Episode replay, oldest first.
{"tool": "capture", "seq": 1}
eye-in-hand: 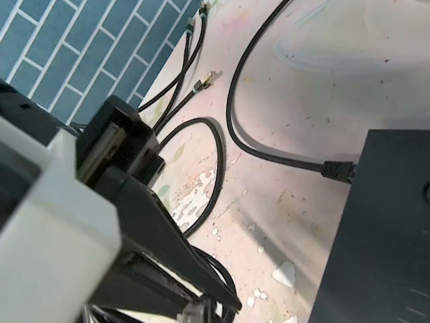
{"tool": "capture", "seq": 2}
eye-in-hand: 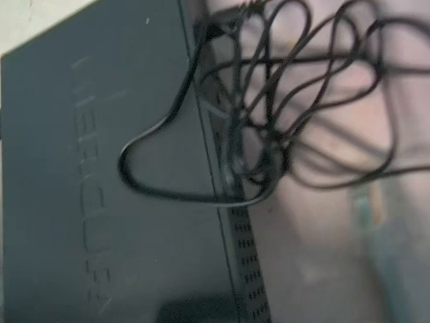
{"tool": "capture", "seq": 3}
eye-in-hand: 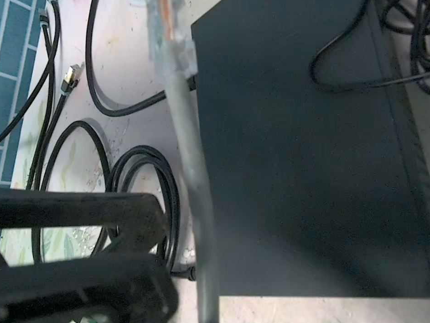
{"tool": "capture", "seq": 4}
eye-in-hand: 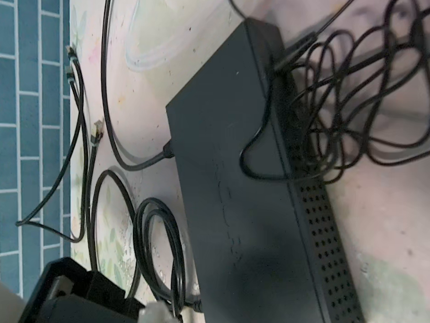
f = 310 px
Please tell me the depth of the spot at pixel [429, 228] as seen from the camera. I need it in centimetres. The camera is 12.6 centimetres from the spot at pixel [429, 228].
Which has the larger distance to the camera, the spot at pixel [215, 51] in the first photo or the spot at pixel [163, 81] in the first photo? The spot at pixel [163, 81] in the first photo is the farther one.
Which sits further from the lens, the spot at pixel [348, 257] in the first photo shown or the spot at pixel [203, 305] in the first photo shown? The farther one is the spot at pixel [348, 257] in the first photo shown.
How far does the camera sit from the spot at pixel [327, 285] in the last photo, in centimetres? Depth: 14.0 centimetres.
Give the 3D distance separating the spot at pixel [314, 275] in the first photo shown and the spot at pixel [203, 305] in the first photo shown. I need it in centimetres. That's roughly 12.1 centimetres.
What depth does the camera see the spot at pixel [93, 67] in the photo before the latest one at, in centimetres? Close to 36.1 centimetres.
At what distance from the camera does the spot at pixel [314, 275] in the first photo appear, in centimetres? It's 22.3 centimetres away.
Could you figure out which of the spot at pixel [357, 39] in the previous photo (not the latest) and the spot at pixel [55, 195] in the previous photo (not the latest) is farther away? The spot at pixel [357, 39] in the previous photo (not the latest) is further.
